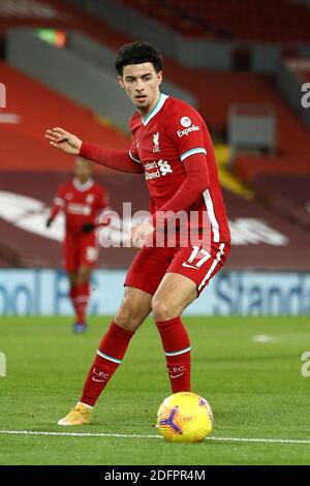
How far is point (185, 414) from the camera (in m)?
13.828
